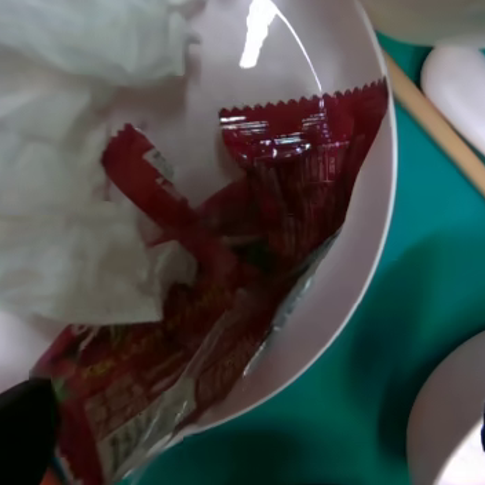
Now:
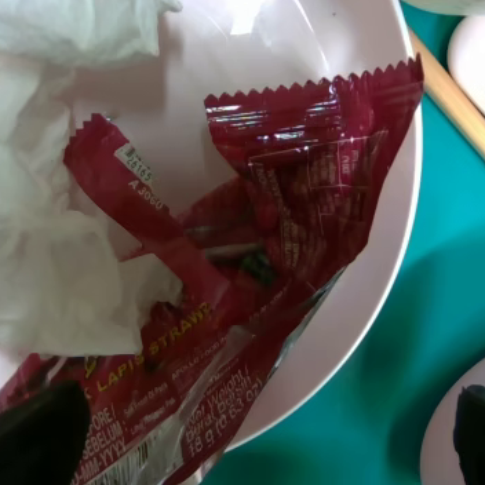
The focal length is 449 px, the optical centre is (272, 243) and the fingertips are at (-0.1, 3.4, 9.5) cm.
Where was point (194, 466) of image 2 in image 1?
[205, 407]
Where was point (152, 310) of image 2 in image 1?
[171, 290]
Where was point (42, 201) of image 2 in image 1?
[83, 194]
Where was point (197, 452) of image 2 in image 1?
[208, 398]
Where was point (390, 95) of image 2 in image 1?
[366, 108]
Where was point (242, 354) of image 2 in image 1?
[247, 323]
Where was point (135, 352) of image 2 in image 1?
[158, 320]
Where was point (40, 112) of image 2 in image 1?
[86, 122]
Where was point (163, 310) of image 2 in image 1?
[179, 292]
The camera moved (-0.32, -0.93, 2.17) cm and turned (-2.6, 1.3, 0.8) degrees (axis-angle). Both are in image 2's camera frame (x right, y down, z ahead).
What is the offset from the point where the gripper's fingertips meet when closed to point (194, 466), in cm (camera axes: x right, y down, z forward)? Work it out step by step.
Same point in image 1: (205, 407)
Lens distortion: small
With the camera's turn undone = (205, 407) rotated by (2.6, -1.3, -0.8) degrees = (198, 386)
Disparity in y = 386 - 466 = -80 px
Pixels from centre = 386 - 243 = 143 px
Depth = (focal length * move down - pixels from centre * move ahead) / disparity = (449 * (-0.93) - 143 * 2.17) / (-80) = (-417.57 - 310.31) / (-80) = -727.88 / (-80) = 9.1 cm
Right of the camera = (x - centre x) * depth / focal length = (194 - 272) * 9.1 / 449 = -1.6 cm
Down from the camera = (y - centre y) * depth / focal length = (466 - 243) * 9.1 / 449 = 4.5 cm
From the fingertips = (right, down, depth) - fingertips = (-1.6, 4.5, 9.1) - (-0.1, 3.4, 9.5) = (-1.5, 1.1, -0.4) cm
If I closed now, would that point be between the fingertips? yes
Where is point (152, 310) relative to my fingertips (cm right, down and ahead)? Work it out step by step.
Same point in image 1: (171, 290)
Lens distortion: small
With the camera's turn undone = (171, 290) rotated by (2.6, -1.3, -0.8) degrees = (161, 271)
Disparity in y = 271 - 310 = -39 px
Pixels from centre = 271 - 243 = 28 px
Depth = (focal length * move down - pixels from centre * move ahead) / disparity = (449 * (-0.93) - 28 * 2.17) / (-39) = (-417.57 - 60.76) / (-39) = -478.33 / (-39) = 12.3 cm
Right of the camera = (x - centre x) * depth / focal length = (152 - 272) * 12.3 / 449 = -3.3 cm
Down from the camera = (y - centre y) * depth / focal length = (310 - 243) * 12.3 / 449 = 1.8 cm
From the fingertips = (right, down, depth) - fingertips = (-3.3, 1.8, 12.3) - (-0.1, 3.4, 9.5) = (-3.2, -1.6, 2.8) cm
If I closed now, would that point be between the fingertips? no
